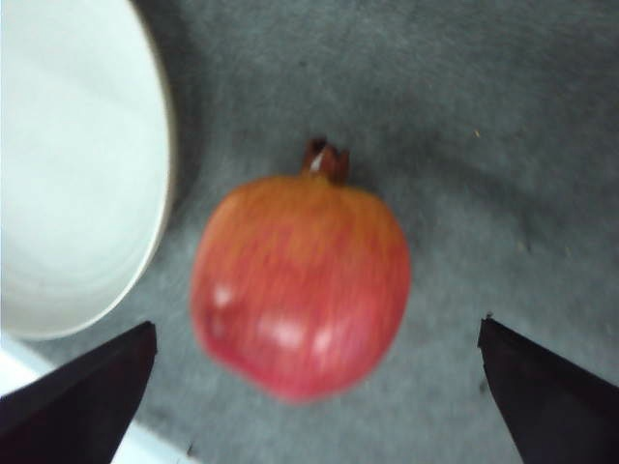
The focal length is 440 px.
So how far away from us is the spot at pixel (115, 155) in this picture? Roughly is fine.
~21 centimetres
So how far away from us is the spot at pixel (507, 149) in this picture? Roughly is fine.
~16 centimetres
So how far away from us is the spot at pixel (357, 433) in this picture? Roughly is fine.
~21 centimetres
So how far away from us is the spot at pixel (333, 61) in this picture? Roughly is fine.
~18 centimetres
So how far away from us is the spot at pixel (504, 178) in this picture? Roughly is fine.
~17 centimetres
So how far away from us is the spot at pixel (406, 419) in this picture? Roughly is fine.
~20 centimetres
